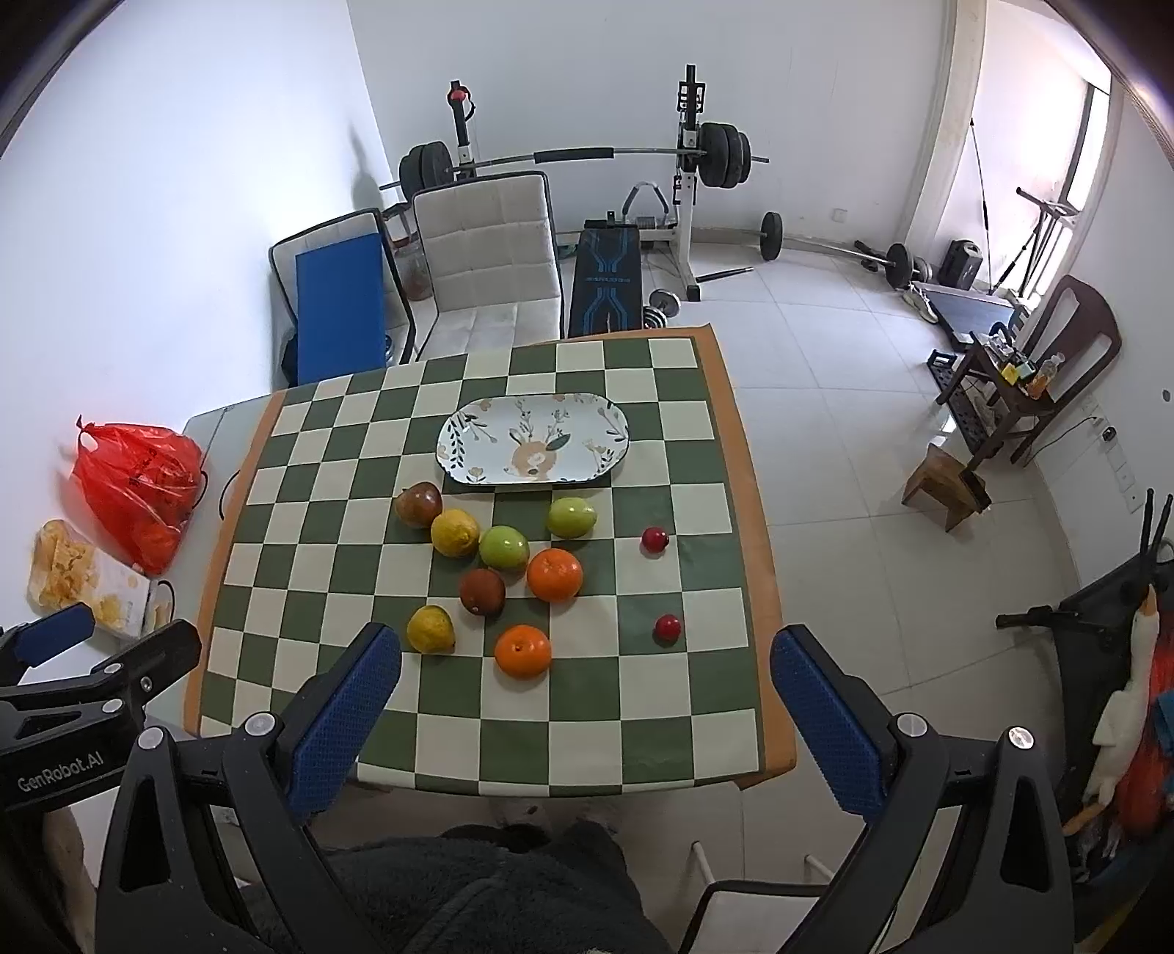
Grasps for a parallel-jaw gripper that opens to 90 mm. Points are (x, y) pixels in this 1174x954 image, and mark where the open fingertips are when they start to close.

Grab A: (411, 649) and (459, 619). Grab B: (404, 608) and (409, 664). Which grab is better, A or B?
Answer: A

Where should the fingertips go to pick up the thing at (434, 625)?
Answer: [[418, 659], [451, 605]]

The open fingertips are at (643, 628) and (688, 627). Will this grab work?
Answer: Yes

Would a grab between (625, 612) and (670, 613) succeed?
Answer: No

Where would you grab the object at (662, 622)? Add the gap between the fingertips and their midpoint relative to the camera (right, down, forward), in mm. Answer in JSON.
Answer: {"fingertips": [[647, 621], [686, 638]], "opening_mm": 49, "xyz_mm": [96, 150, 498]}

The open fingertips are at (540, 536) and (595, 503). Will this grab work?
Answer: Yes

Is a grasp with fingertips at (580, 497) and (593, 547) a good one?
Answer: Yes

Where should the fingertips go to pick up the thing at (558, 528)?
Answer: [[542, 514], [603, 536]]

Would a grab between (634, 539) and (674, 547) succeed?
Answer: Yes

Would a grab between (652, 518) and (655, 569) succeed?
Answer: Yes

